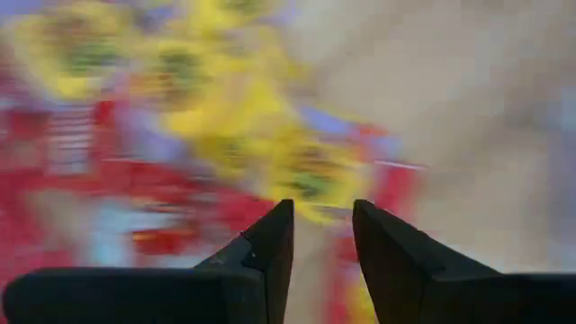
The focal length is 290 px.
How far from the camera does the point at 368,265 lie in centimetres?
8.9

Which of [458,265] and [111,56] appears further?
[111,56]

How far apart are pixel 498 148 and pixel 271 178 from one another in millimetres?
179

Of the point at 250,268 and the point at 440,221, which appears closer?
the point at 250,268

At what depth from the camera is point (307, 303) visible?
23.1cm

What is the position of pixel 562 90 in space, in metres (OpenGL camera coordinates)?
(0.211, 0.058, -0.225)

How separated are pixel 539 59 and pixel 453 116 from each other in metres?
0.08

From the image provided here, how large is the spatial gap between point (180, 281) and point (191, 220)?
0.657 ft

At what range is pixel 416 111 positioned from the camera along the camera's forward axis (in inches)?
8.95

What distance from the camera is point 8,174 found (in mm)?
229

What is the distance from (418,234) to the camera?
76 mm

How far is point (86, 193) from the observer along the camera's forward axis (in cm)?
22.7

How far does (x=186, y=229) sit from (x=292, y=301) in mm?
101

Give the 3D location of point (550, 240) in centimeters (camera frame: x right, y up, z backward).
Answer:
(20.4, -5.9, -22.6)

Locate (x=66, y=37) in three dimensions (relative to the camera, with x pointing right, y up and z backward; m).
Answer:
(-0.173, 0.099, -0.222)

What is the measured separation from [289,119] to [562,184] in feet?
0.72

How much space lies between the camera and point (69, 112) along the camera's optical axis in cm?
22.4

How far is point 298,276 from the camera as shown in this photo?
0.755 ft

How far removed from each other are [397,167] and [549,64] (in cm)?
14.3

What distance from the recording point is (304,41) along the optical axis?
0.23 metres

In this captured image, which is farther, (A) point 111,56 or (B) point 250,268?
(A) point 111,56
